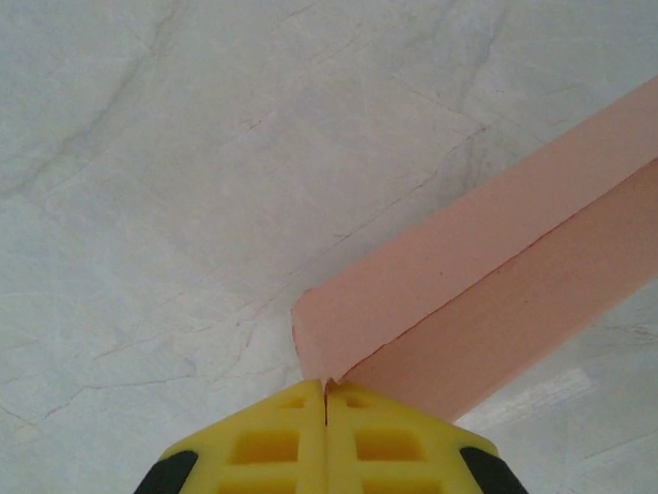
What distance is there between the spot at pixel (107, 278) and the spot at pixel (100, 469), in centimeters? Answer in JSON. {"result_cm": 10.5}
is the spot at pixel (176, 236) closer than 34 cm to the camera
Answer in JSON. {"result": true}
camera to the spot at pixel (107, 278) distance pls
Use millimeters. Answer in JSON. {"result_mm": 231}
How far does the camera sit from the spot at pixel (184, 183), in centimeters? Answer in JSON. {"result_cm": 23.2}
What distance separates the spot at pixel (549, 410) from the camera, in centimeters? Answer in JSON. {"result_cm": 22.7}
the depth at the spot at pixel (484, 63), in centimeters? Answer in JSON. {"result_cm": 23.4}
